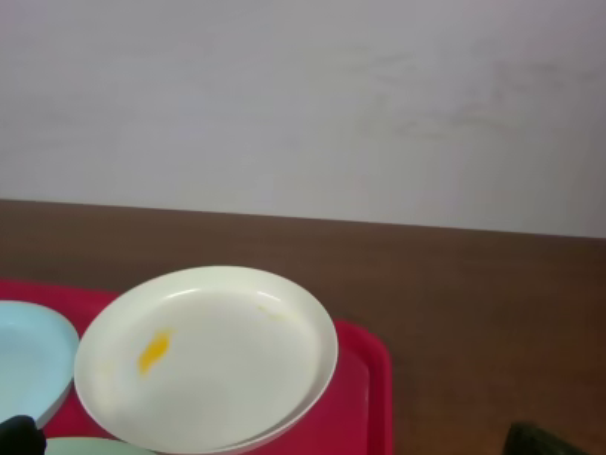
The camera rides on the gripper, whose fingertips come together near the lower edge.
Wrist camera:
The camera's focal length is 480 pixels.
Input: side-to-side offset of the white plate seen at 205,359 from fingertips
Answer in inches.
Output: Left: 2.0 inches
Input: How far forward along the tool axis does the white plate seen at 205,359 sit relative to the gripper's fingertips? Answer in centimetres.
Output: 23.2 centimetres
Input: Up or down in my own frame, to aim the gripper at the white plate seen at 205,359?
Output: Down
